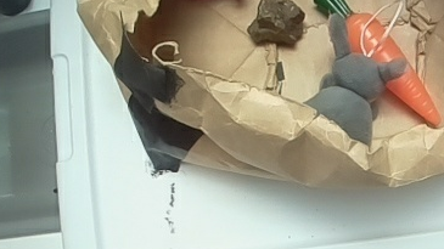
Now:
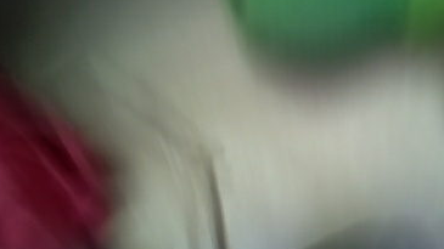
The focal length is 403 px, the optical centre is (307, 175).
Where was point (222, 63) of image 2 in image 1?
out of view
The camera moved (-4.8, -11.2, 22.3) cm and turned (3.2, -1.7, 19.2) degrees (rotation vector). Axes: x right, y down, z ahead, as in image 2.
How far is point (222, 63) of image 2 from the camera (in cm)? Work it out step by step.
In image 1: out of view, so can't triangulate
Depth by eye ~ 8.6 cm
